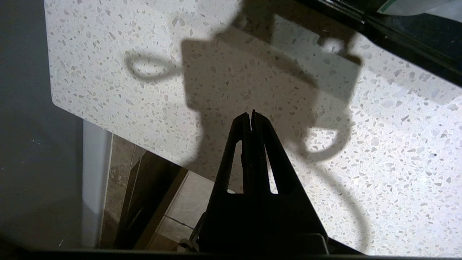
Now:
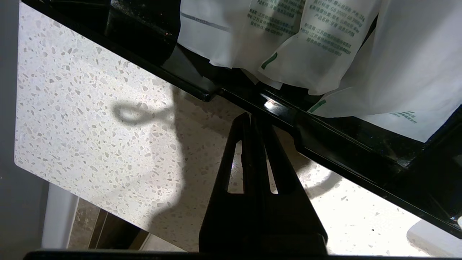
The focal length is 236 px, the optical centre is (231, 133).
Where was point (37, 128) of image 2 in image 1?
[70, 60]
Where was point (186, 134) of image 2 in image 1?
[227, 52]
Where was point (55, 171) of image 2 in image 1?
[92, 109]
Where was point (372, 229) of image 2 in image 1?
[434, 154]
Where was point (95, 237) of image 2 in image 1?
[128, 194]
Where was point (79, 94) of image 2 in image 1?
[109, 14]
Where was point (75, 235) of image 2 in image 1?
[111, 192]
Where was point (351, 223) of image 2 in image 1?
[409, 148]
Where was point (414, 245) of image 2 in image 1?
out of view
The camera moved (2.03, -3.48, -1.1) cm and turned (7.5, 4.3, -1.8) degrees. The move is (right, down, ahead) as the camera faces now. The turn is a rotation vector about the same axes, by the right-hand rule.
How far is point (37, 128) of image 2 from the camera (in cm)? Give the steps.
In image 1: (70, 60)
Lens distortion: small
Corrected for the turn = (70, 60) rotated by (-7.5, -4.3, 1.8) degrees = (51, 84)
Parallax in y = 84 − 128 = -44 px
Pixels from centre = 84 − 133 = -49 px
Depth = (focal length × move down − pixels from centre × move ahead) / parallax = (236 × (-3.48) − (-49) × (-1.1)) / (-44) = (-821.28 − 53.9) / (-44) = -875.18 / (-44) = 19.9 cm
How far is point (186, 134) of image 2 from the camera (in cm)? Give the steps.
In image 1: (227, 52)
Lens distortion: small
Corrected for the turn = (227, 52) rotated by (-7.5, -4.3, 1.8) degrees = (212, 85)
Parallax in y = 85 − 134 = -49 px
Pixels from centre = 85 − 133 = -48 px
Depth = (focal length × move down − pixels from centre × move ahead) / parallax = (236 × (-3.48) − (-48) × (-1.1)) / (-49) = (-821.28 − 52.8) / (-49) = -874.08 / (-49) = 17.8 cm
